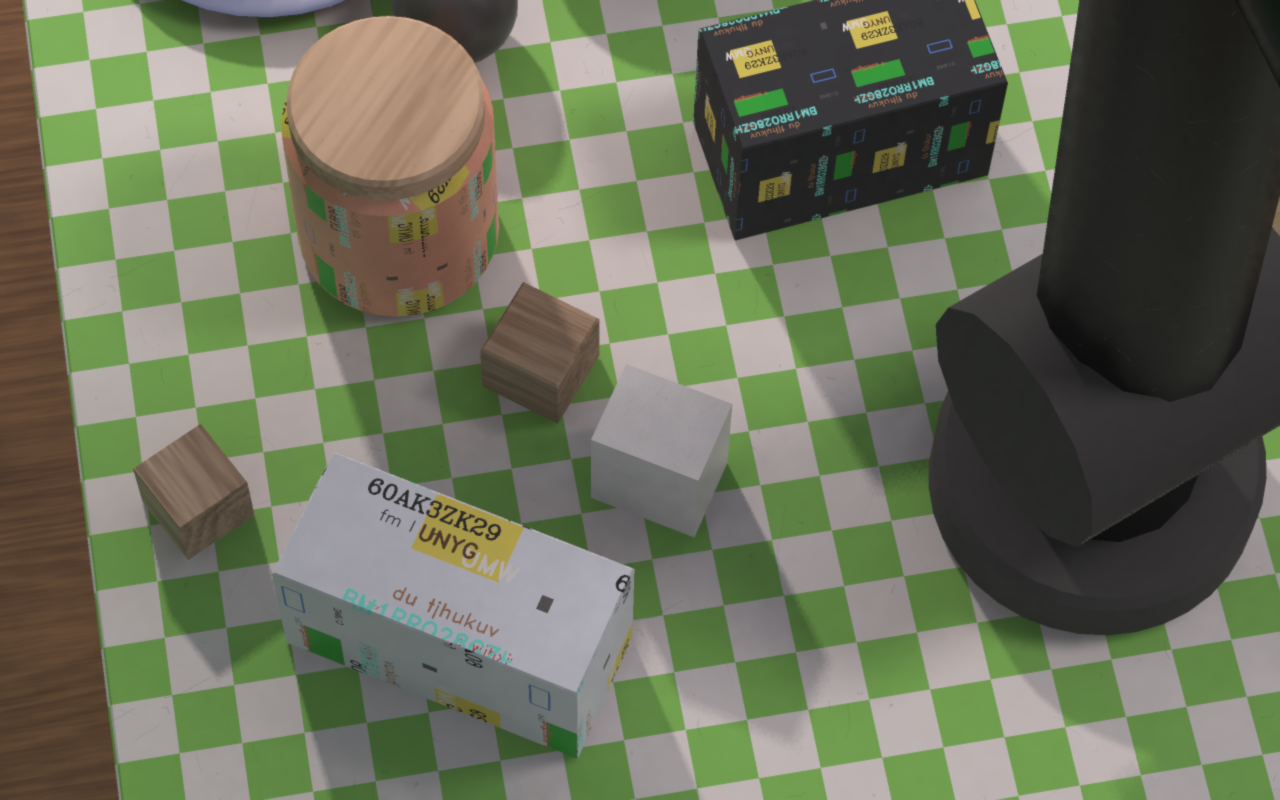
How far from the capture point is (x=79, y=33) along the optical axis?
61.81 inches

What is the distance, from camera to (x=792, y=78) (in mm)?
1470

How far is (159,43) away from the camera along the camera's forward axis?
61.74 inches

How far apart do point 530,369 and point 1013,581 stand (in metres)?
0.221

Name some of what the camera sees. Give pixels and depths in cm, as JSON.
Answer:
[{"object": "box", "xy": [455, 604], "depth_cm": 137.1}]

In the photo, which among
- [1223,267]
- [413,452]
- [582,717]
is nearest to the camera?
[1223,267]

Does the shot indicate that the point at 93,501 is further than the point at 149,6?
No

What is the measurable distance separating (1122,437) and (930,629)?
173mm

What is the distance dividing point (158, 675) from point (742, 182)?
32.4cm

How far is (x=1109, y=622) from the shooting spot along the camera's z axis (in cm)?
143.3

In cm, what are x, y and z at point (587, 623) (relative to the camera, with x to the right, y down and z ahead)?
(-2.1, 8.9, 136.8)

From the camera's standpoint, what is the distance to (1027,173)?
154.5cm

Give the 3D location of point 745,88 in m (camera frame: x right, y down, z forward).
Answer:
(0.045, -0.132, 1.467)

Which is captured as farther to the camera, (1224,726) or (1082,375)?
(1224,726)

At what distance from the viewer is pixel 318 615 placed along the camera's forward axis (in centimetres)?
139.7

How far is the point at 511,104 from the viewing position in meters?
1.557

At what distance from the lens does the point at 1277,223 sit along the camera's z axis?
1523mm

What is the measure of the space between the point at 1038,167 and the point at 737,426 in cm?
18.8
